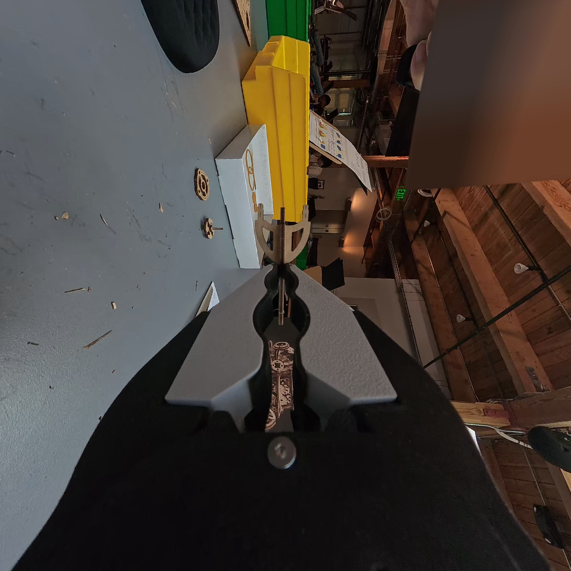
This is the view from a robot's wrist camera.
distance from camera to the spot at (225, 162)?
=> 281 millimetres
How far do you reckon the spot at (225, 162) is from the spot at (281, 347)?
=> 265 millimetres
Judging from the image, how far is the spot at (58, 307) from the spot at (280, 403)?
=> 274 millimetres
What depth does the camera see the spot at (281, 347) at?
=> 371 millimetres
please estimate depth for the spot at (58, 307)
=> 111 millimetres
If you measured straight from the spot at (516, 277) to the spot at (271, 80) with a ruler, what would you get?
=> 3992 millimetres
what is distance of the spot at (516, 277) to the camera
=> 3039 millimetres
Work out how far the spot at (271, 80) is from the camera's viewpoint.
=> 361 millimetres
